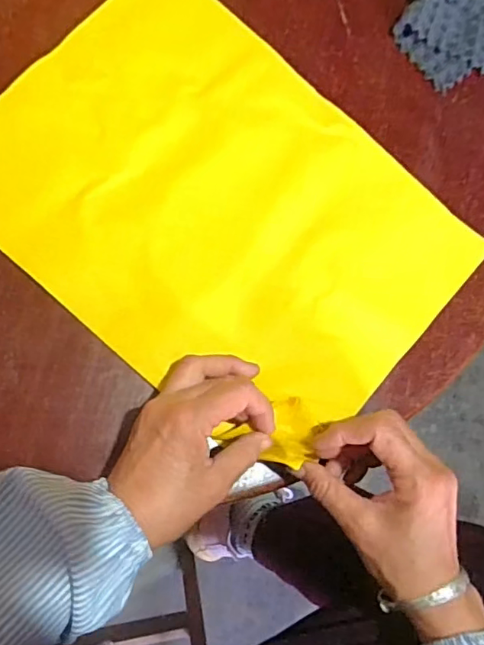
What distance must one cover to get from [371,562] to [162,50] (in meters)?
0.40

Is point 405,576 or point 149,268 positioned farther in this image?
point 149,268

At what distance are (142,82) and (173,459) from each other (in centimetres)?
29.4

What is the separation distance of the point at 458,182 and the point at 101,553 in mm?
415

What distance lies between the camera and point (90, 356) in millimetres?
387

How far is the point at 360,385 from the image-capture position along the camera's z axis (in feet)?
1.38

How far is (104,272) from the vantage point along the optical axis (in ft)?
1.32

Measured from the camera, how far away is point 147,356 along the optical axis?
0.40 metres

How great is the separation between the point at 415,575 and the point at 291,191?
0.960ft

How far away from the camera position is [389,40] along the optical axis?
508mm

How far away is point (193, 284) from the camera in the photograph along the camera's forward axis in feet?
1.37

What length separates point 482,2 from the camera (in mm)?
524

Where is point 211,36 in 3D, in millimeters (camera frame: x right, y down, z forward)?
(-26, -220, 456)

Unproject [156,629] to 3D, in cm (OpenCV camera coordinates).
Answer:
(-12.0, 43.8, 71.6)

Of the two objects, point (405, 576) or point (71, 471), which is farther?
point (71, 471)

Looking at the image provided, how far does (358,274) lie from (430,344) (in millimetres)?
81

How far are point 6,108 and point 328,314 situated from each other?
288 millimetres

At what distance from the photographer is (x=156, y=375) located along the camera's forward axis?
392mm

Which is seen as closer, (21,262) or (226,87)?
(21,262)

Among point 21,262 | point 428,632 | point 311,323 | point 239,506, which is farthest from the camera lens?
point 239,506

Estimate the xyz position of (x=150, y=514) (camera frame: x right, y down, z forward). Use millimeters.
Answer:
(-54, 114, 305)

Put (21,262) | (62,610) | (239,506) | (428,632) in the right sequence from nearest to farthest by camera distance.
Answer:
(62,610)
(428,632)
(21,262)
(239,506)

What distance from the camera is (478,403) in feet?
3.40
